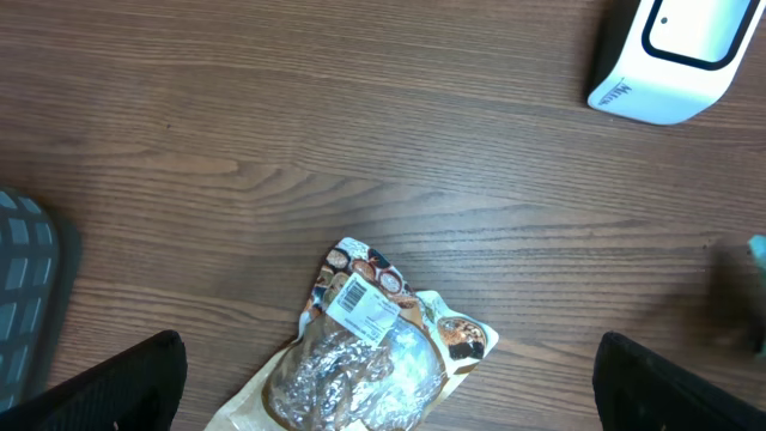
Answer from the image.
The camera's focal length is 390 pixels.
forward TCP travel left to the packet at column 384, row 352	158 millimeters.
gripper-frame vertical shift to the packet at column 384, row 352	159 millimeters down.
